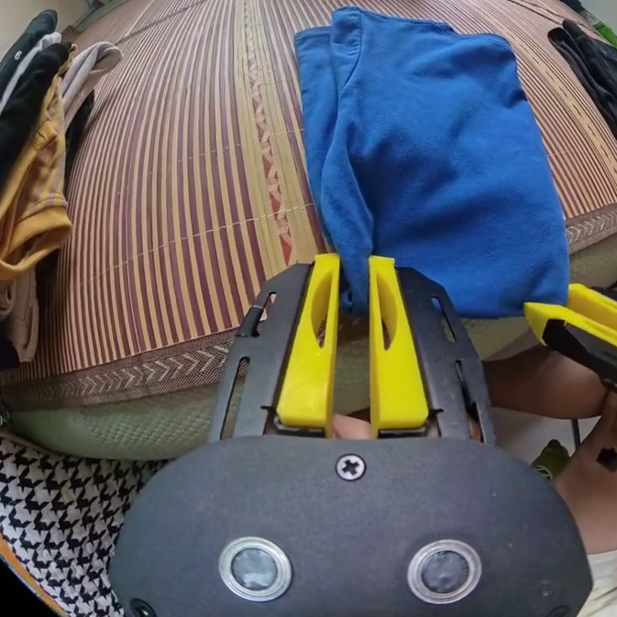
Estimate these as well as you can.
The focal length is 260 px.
How far from the camera would you say the striped bamboo mat at <187, 146> is?
approx. 21 cm
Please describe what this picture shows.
The picture shows a gripper in front of a folded garment on a striped mat, with more clothing piled at the sides.
Report the depth value at point <298, 203>.
approx. 20 cm
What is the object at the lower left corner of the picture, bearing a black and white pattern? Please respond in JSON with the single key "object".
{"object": "patterned fabric"}
How far off is point <261, 238> from whoever took this picture?
approx. 20 cm
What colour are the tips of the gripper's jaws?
The tips of the gripper's jaws are yellow.
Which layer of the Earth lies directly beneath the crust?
The mantle
